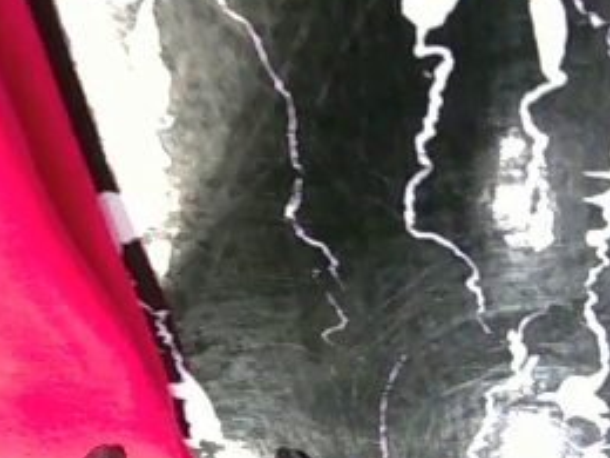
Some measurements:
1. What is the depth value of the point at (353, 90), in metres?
0.133m
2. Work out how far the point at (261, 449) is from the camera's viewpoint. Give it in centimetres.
16.5cm
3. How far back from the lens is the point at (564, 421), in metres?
0.156m
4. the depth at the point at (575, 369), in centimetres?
15.1cm
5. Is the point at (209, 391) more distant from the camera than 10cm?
Yep
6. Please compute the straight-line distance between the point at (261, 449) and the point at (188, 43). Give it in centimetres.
7.4cm
